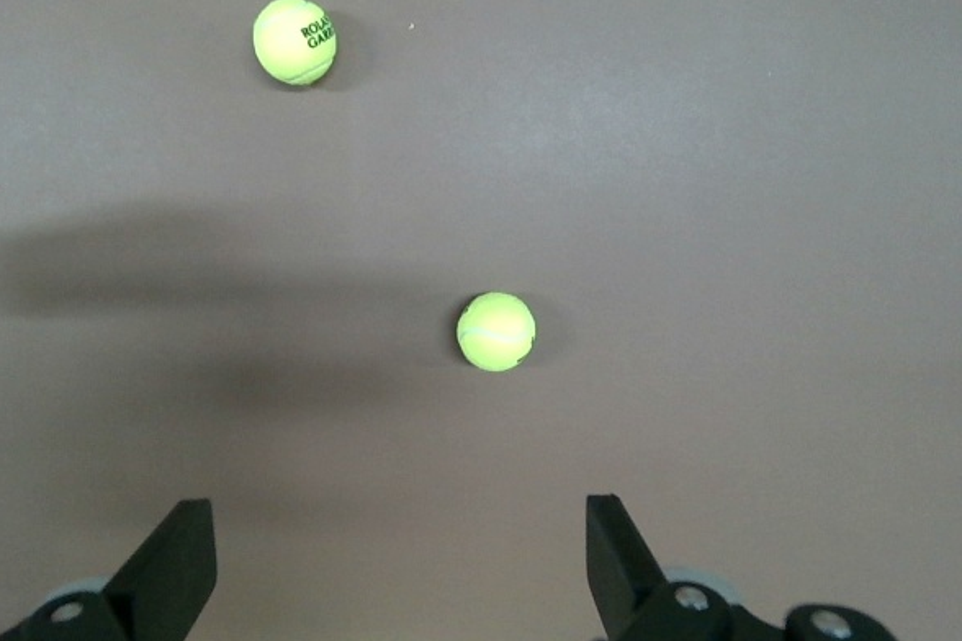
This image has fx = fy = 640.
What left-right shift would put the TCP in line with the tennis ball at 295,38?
The left/right gap between the gripper fingers and the tennis ball at 295,38 measures 103 mm left.

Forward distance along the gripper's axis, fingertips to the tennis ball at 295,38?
Measured along the approach axis, the fingertips are short of the tennis ball at 295,38 by 365 mm.

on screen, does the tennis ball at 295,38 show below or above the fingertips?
In the frame, the tennis ball at 295,38 is above the fingertips.

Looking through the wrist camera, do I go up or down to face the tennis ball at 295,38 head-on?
Per the wrist feed, pointing the jaws at the tennis ball at 295,38 needs a move up.

